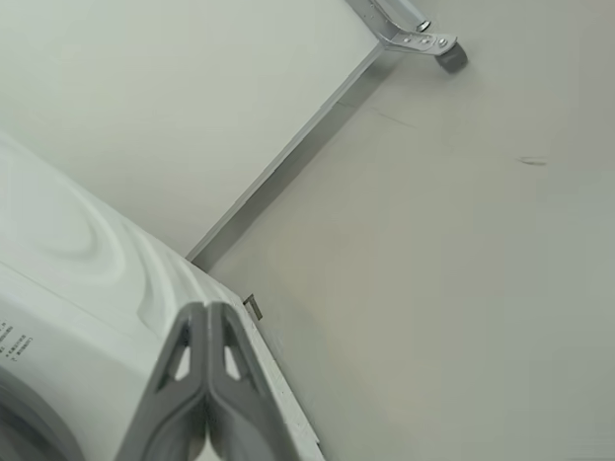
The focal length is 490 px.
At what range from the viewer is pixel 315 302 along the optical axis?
839mm

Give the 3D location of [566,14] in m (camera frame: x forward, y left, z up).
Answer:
(0.878, -0.371, 0.313)

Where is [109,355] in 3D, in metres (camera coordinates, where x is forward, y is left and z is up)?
(0.415, 0.179, -0.113)

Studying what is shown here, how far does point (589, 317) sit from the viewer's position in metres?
0.563

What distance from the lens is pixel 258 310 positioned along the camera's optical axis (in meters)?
0.927

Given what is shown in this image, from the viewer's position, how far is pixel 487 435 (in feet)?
1.769

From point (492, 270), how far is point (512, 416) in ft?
0.628

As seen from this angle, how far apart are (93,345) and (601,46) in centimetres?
76.9

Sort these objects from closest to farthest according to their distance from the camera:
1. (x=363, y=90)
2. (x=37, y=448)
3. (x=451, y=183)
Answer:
(x=37, y=448) → (x=451, y=183) → (x=363, y=90)

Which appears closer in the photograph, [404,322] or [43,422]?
[43,422]

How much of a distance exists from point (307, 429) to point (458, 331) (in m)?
0.229

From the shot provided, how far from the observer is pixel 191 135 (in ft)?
3.116

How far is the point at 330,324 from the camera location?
0.787 m

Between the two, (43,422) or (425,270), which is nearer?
(43,422)

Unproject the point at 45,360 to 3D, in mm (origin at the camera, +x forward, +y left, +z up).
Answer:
(387, 228, -112)

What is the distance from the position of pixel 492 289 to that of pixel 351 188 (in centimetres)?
38.3

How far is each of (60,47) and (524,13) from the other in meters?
0.762

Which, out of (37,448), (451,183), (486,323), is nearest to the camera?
(37,448)

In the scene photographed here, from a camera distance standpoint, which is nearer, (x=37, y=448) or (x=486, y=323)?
(x=37, y=448)

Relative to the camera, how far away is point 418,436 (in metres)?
0.581

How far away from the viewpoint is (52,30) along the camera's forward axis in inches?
31.01

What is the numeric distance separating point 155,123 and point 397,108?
0.456 metres

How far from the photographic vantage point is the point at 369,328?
734mm
